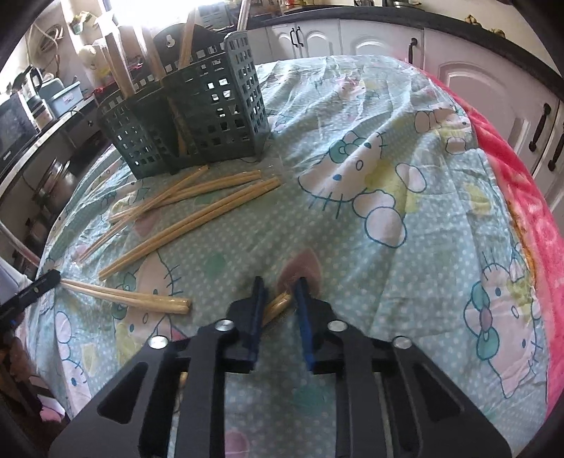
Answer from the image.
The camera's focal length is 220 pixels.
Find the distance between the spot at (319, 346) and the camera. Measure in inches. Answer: 2.8 in
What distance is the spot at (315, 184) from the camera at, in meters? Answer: 0.161 m
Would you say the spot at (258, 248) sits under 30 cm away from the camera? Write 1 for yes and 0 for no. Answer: 1
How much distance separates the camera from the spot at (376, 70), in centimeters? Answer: 31.0 cm
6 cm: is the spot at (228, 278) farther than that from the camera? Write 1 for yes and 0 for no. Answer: 1
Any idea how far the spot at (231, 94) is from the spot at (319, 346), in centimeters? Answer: 17.7 cm
